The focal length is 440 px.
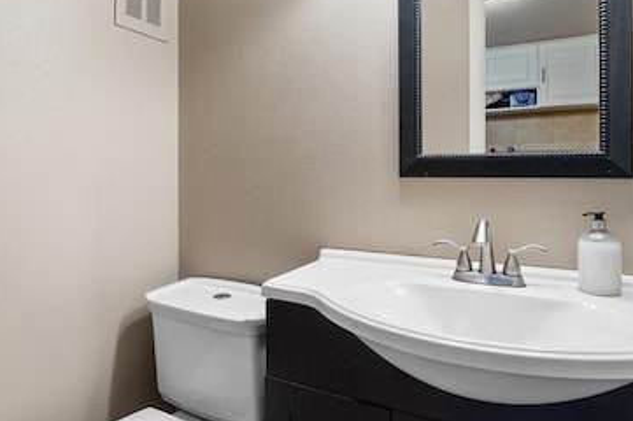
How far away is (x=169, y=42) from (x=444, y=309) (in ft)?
4.40

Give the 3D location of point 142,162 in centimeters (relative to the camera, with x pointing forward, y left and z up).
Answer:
(154, 62, 18)

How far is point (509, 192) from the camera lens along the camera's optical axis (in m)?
1.14

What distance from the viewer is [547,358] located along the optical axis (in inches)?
26.9

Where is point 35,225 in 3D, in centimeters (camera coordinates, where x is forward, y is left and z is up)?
(123, 80, -4)

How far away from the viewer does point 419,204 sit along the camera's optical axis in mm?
1250

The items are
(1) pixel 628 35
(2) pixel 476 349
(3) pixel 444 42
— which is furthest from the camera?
(3) pixel 444 42

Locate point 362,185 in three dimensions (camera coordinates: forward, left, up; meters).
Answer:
(1.33, -0.14, 0.08)

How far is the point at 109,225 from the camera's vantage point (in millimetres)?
1436

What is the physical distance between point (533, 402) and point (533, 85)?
0.74 metres

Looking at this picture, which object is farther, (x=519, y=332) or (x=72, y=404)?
(x=72, y=404)

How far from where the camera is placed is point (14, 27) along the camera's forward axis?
3.71ft

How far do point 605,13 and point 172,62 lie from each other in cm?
138

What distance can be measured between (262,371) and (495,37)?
109cm

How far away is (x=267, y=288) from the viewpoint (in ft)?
3.37

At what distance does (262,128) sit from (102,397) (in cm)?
103

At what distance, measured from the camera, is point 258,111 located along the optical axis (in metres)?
1.49

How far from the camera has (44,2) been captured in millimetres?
1193

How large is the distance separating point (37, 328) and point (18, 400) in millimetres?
190

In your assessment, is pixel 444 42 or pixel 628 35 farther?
pixel 444 42

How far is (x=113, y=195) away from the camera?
1439mm

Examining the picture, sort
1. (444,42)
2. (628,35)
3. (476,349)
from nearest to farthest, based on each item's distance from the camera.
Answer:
(476,349) → (628,35) → (444,42)

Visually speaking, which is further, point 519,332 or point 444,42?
point 444,42
